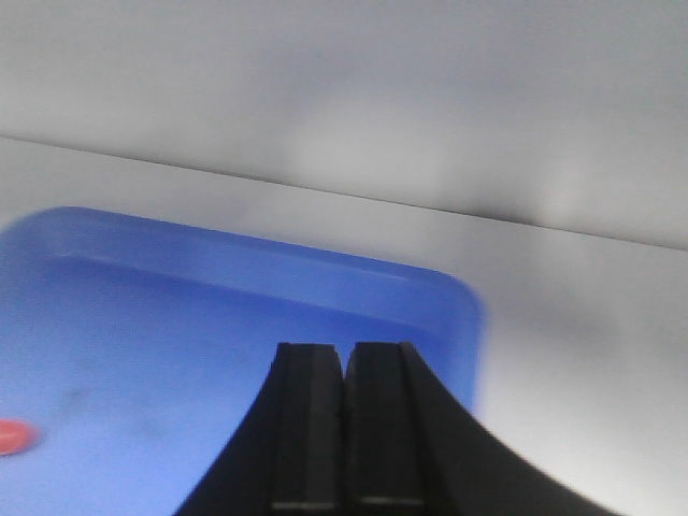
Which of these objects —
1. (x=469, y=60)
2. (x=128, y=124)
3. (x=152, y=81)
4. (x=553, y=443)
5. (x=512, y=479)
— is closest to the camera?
(x=512, y=479)

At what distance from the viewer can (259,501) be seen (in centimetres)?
7.1

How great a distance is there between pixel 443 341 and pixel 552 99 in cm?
21.0

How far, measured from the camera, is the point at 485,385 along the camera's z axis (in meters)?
0.310

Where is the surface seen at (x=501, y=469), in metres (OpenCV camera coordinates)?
(0.022, 0.032, 0.075)

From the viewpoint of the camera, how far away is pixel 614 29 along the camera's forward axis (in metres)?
0.365

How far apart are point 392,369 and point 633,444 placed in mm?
229

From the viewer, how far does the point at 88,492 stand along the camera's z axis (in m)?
0.250

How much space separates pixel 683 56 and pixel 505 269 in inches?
7.31

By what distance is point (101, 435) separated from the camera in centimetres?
27.4

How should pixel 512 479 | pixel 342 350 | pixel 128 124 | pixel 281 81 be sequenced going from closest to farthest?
pixel 512 479, pixel 342 350, pixel 281 81, pixel 128 124

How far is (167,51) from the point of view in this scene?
18.88 inches

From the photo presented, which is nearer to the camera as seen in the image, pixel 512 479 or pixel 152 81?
pixel 512 479

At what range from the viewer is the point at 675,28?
35.4 cm

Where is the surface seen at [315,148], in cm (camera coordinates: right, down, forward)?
(-2.5, -8.5, 48.8)

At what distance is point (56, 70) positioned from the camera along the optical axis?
0.529 metres

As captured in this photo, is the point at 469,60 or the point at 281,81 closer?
the point at 469,60

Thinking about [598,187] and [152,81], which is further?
[152,81]

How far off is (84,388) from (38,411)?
0.024 m

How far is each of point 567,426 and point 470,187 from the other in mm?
227

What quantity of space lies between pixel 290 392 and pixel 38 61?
1.827ft

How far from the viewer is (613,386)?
0.311 metres

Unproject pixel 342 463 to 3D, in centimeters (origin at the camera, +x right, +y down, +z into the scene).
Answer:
(0.0, 3.6, 8.7)
